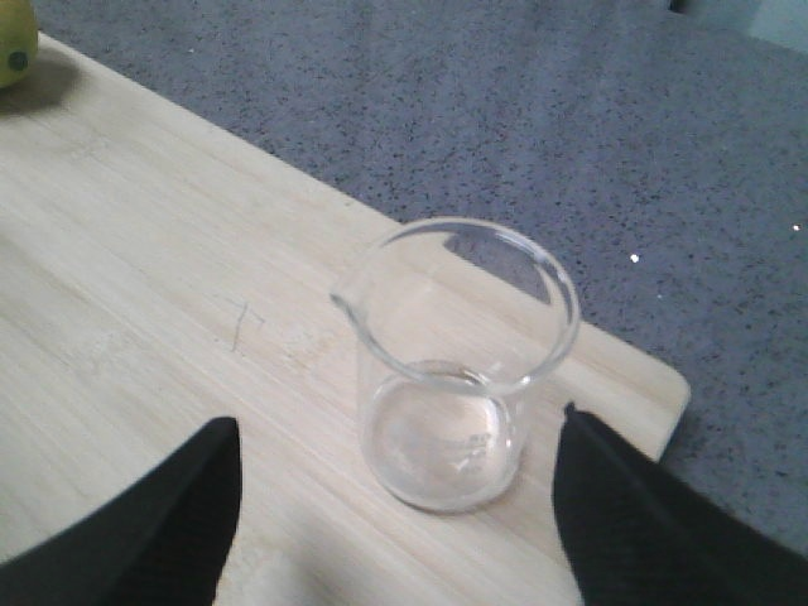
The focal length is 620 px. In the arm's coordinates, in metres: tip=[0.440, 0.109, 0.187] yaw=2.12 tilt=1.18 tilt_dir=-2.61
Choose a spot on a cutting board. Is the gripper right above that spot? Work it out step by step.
Cutting board: pixel (172, 259)
Where the gripper would land: (403, 565)
Error right in the picture ≈ -0.079 m
Error up in the picture ≈ 0.102 m
Picture right, in the arm's axes = (cos(yaw), sin(yaw)) = (cos(2.12), sin(2.12)) = (-0.522, 0.853)
Picture up, in the arm's axes = (-sin(yaw), cos(yaw)) = (-0.853, -0.522)
Move = error right × picture right + error up × picture up = -0.079 × (-0.522, 0.853) + 0.102 × (-0.853, -0.522) = (-0.046, -0.121) m
New position = tip + move = (0.440, 0.109) + (-0.046, -0.121) = (0.394, -0.012) m
Length of the move = √((-0.046)² + (-0.121)²) = 0.129 m
Lined up (within 0.02 m)? 0.129 ≥ 0.02, so no
